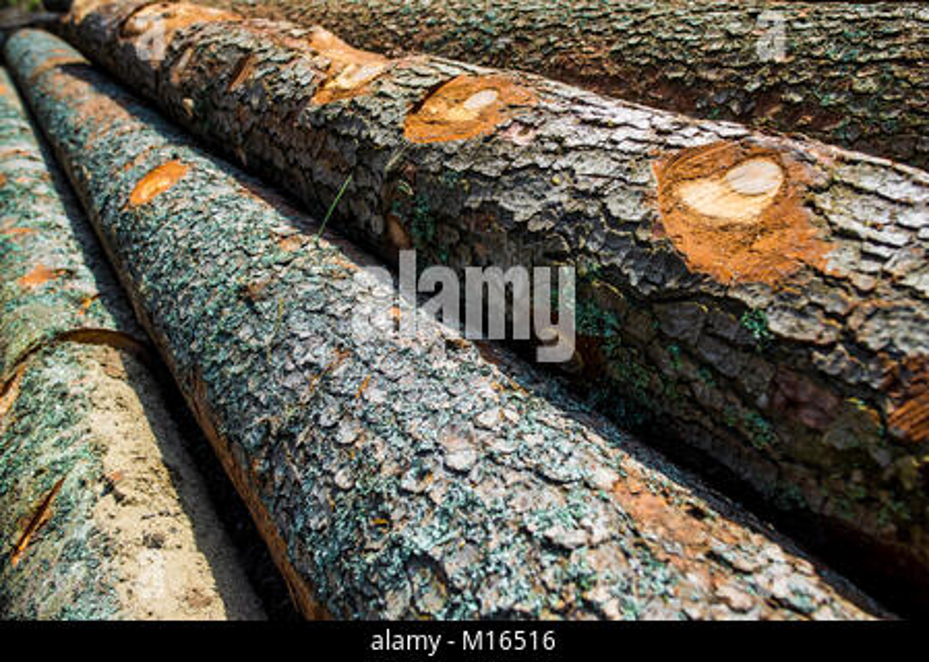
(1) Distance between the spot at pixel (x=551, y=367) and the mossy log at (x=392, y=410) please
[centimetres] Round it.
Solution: 25
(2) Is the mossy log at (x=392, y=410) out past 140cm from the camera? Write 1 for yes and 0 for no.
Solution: 0
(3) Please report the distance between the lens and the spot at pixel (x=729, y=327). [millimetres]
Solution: 835
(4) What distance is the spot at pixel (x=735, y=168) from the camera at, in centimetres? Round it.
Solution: 91
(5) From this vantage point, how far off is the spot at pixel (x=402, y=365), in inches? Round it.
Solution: 38
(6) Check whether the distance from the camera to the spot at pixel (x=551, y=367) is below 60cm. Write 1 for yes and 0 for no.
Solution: 0
